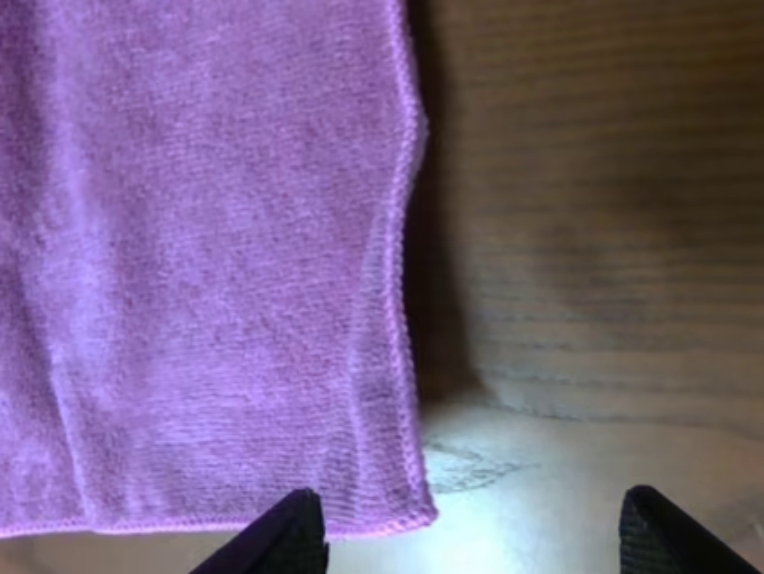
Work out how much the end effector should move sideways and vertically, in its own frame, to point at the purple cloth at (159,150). Left: 8.9cm, then up: 4.6cm
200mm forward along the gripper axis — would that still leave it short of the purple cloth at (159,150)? Nope
